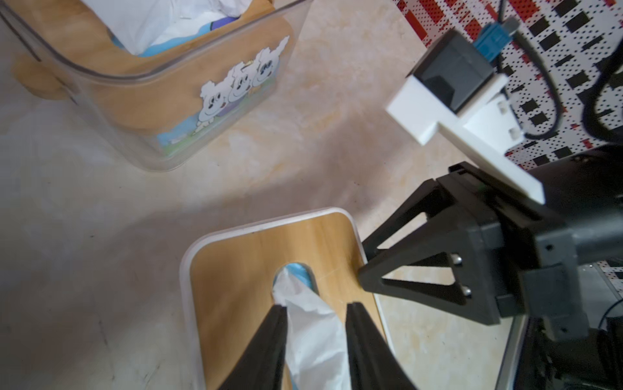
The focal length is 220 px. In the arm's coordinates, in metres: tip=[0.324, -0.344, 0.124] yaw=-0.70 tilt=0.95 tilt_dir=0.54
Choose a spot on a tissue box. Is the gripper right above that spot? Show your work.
Tissue box: pixel (158, 102)
Going straight down, the gripper lands at: (261, 305)
Gap right in the image ≈ -0.090 m
Gap up in the image ≈ 0.111 m
Image right, in the arm's axes = (cos(yaw), sin(yaw)) = (cos(-0.70), sin(-0.70)) = (0.765, -0.644)
Image up, in the arm's axes = (-sin(yaw), cos(yaw)) = (0.644, 0.765)
Move = gap right × image right + gap up × image up = -0.090 × (0.765, -0.644) + 0.111 × (0.644, 0.765) = (0.003, 0.143) m
Goal = tip + move = (0.324, -0.344) + (0.003, 0.143) = (0.327, -0.201) m
Length of the move = √(0.003² + 0.143²) = 0.143 m
Lined up (within 0.02 m)? 0.143 ≥ 0.02, so no
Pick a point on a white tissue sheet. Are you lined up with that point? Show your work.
White tissue sheet: pixel (316, 347)
Going straight down, the gripper lands at: (261, 305)
Gap right in the image ≈ 0.018 m
Gap up in the image ≈ -0.018 m
Image right, in the arm's axes = (cos(yaw), sin(yaw)) = (cos(-0.70), sin(-0.70)) = (0.765, -0.644)
Image up, in the arm's axes = (-sin(yaw), cos(yaw)) = (0.644, 0.765)
Move = gap right × image right + gap up × image up = 0.018 × (0.765, -0.644) + (-0.018) × (0.644, 0.765) = (0.002, -0.025) m
Goal = tip + move = (0.324, -0.344) + (0.002, -0.025) = (0.326, -0.369) m
Length of the move = √(0.002² + (-0.025)²) = 0.025 m
Lined up (within 0.02 m)? 0.025 ≥ 0.02, so no
